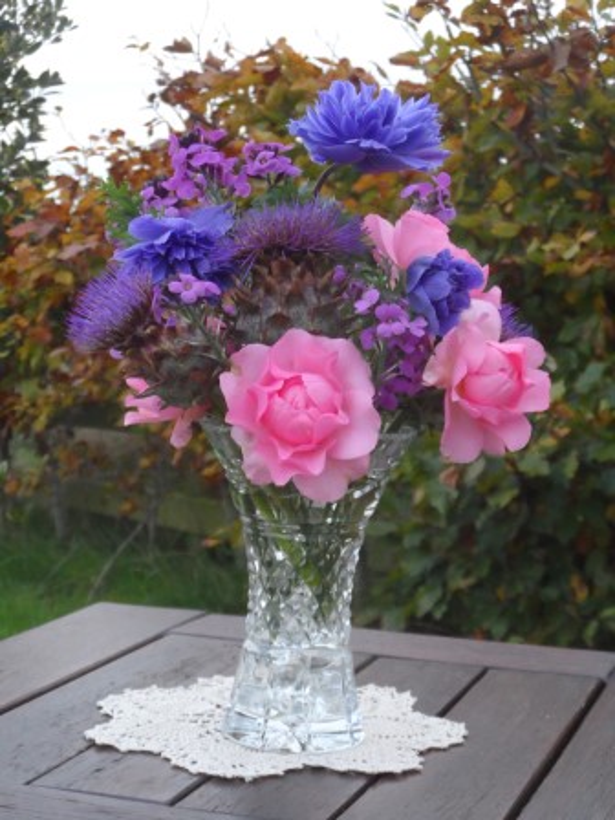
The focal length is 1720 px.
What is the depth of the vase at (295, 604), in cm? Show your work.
Endpoints: (377, 445), (358, 736)
True span ≈ 17.9 cm
Span in the image = √((377 − 358)² + (736 − 445)²) = 292 px
Distance from the camera = focal length × true span ÷ span in the image = 1720 × 17.9 ÷ 292 = 105.4 cm
